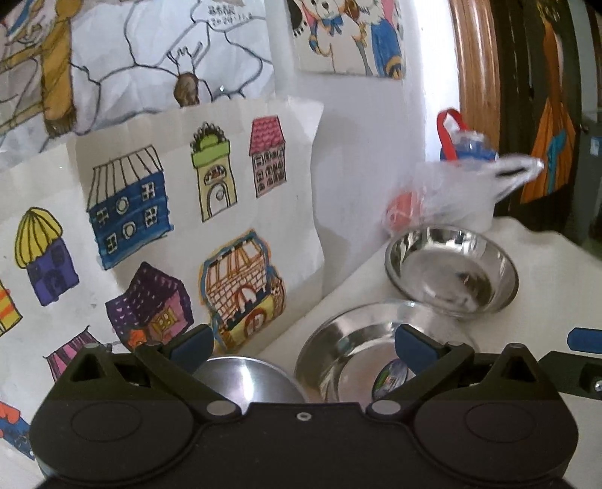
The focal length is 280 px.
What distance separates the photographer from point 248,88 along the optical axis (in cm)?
17.8

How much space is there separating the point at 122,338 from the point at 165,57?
18.7 cm

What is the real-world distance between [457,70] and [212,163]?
452 millimetres

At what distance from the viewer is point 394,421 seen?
0.052 m

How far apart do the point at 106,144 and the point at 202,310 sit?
14.1 centimetres

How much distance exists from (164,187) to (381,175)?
29.0 cm

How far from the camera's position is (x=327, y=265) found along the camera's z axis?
0.322 metres

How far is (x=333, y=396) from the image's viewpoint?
0.217 metres

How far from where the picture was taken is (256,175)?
213mm

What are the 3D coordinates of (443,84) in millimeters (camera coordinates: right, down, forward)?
(248, -311, 384)

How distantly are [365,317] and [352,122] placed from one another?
210 millimetres

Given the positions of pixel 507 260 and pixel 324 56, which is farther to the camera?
pixel 507 260

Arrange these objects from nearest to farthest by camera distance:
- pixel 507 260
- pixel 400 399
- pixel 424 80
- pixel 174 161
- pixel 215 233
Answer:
pixel 400 399, pixel 174 161, pixel 215 233, pixel 507 260, pixel 424 80

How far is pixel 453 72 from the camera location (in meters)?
0.358

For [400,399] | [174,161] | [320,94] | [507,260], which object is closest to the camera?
[400,399]

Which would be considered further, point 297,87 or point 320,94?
point 320,94

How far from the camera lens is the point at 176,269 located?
0.183 m

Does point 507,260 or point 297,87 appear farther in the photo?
point 507,260

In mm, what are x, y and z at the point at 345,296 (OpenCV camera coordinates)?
(48, 43, 321)

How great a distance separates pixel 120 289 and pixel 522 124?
83.2cm

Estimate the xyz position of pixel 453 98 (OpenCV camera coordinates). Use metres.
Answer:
(0.263, -0.285, 0.386)

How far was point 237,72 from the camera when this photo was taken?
166 millimetres

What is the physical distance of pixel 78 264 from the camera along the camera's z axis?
0.412 feet
